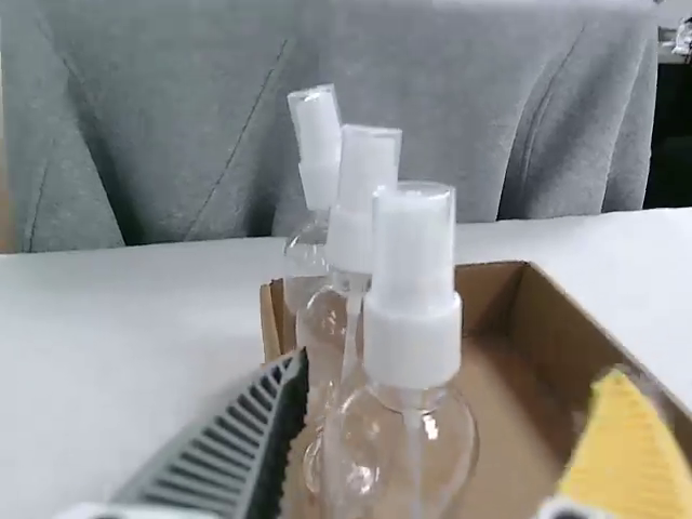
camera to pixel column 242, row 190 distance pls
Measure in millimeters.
about 390 mm

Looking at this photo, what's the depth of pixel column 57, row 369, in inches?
about 11 in

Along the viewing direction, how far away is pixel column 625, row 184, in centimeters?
about 46 cm

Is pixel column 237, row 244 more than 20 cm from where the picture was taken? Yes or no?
yes

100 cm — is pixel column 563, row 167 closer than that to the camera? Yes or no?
yes

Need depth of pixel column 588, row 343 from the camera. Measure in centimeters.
about 24 cm

